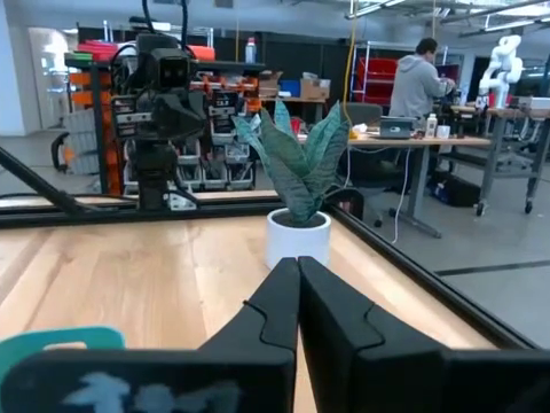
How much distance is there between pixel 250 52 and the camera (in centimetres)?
227.2

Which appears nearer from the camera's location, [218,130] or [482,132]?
[218,130]

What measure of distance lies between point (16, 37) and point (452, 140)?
493.1 cm

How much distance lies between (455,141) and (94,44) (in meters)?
2.429

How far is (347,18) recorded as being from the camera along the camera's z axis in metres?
4.039

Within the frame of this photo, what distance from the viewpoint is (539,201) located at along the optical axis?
3.737 metres

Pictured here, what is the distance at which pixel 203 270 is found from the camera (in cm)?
53.5

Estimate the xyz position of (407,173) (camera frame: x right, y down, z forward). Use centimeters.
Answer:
(105.5, -26.1, 300.0)

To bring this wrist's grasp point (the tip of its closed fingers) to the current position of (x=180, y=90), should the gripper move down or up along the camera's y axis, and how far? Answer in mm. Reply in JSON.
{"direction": "up", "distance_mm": 185}

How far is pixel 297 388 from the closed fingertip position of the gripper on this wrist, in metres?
0.263

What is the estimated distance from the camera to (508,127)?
3.151m

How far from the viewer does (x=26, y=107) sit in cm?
447.5

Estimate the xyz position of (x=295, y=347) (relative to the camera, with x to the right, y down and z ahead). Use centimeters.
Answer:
(0.3, 2.3, 6.1)

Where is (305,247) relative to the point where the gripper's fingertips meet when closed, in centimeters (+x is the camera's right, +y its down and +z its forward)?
(3.5, 3.8, 40.5)

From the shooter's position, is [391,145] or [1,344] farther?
[391,145]

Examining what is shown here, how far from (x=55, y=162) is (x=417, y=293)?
3.863 metres

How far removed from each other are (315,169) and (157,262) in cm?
27.4

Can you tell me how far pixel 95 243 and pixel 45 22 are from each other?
5.057 meters

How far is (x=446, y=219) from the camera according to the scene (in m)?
3.135

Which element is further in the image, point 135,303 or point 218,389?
point 135,303

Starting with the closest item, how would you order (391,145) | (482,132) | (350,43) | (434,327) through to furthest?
(434,327) → (391,145) → (482,132) → (350,43)

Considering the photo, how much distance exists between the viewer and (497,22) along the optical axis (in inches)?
184.54

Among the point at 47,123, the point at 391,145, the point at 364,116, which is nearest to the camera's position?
the point at 391,145

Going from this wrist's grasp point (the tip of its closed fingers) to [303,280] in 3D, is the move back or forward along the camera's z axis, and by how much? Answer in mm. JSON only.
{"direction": "back", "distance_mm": 22}

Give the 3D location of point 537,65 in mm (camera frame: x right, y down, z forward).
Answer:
(3268, -1748, 4702)

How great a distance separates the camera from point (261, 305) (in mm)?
73

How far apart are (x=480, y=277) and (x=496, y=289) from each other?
0.143 meters
